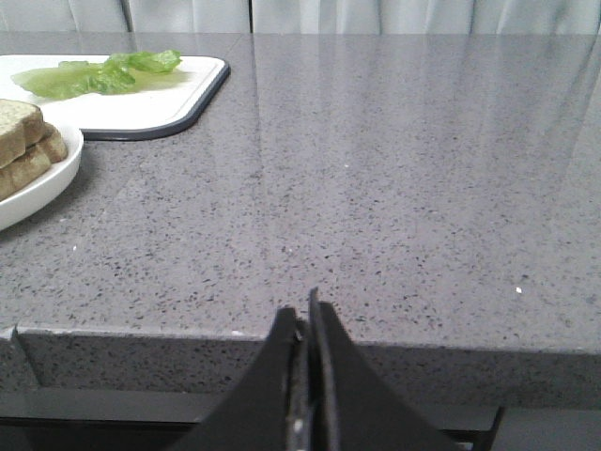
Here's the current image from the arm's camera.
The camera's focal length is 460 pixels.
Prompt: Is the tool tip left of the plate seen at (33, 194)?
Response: no

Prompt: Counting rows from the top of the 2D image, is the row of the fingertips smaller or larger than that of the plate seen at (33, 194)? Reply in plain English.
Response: The row number is larger for the fingertips.

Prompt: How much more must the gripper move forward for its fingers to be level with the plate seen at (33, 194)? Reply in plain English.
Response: Moving straight along its axis, the tool tip reaches the level of the plate seen at (33, 194) after 149 mm.

